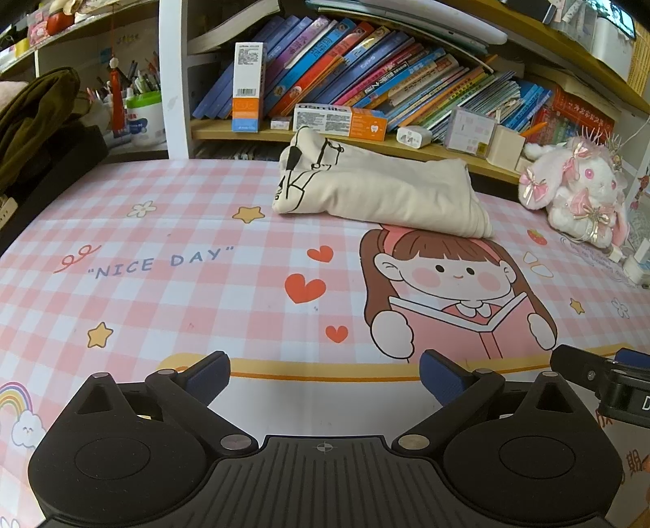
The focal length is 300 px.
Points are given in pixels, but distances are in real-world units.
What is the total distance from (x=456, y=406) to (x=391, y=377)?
13.3 cm

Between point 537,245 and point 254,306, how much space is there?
38.8 centimetres

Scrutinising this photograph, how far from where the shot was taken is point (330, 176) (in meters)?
0.30

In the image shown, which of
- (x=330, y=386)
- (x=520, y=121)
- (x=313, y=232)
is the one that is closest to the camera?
(x=330, y=386)

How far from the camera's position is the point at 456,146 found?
46.3 centimetres

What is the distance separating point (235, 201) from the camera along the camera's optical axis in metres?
0.34

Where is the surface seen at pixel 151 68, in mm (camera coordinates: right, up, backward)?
(-387, 468, -466)

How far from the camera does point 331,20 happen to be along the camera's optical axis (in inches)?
13.92

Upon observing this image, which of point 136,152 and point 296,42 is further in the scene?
point 136,152

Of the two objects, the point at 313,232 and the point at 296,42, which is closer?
the point at 313,232

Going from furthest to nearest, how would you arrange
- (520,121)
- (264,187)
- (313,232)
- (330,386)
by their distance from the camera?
(520,121), (264,187), (313,232), (330,386)

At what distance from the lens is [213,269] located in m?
0.26

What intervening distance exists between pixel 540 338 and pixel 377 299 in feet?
0.55

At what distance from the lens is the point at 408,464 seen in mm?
51

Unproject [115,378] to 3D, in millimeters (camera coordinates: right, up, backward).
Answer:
(-149, -69, -168)

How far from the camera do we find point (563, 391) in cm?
6.6

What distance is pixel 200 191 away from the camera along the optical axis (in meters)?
0.35

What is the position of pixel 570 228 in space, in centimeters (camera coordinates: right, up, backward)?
(40.3, 8.6, -37.5)

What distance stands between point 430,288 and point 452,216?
9.9cm

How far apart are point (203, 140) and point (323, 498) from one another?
539 mm

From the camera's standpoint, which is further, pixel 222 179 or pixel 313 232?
pixel 222 179

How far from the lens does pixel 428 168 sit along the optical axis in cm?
37.9
